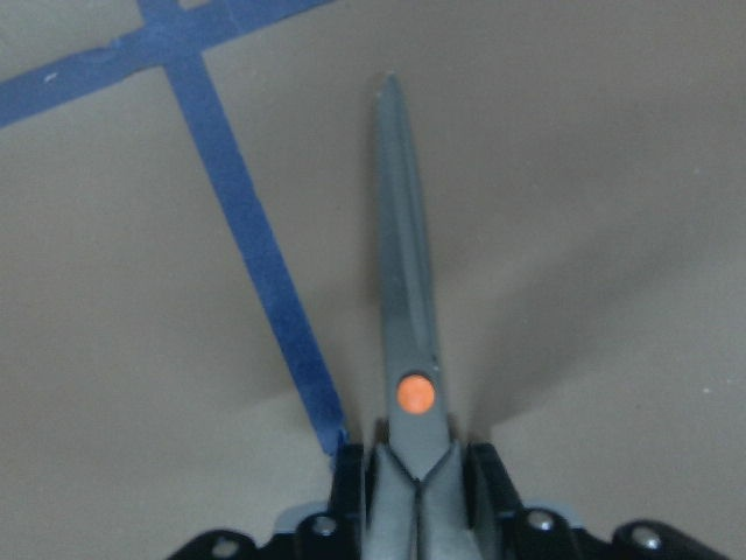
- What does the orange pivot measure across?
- 1.0 cm.
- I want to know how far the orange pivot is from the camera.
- 14.6 cm.
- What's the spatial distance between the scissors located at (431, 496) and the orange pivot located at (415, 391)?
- 2.8 cm.
